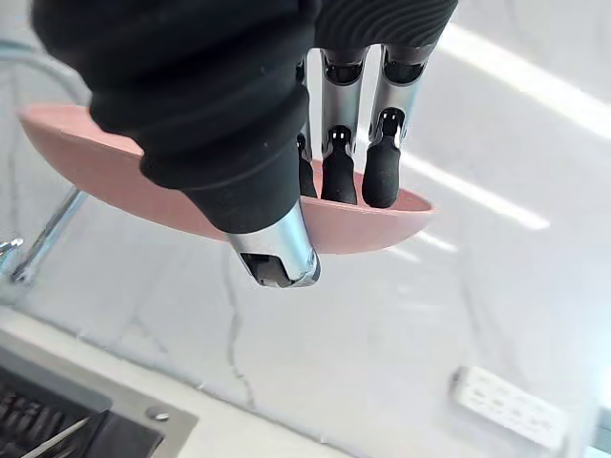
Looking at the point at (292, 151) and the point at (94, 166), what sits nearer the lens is the point at (292, 151).
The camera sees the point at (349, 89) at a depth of 14 centimeters.
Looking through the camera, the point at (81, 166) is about 10 centimeters away.
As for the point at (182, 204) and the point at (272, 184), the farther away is the point at (182, 204).
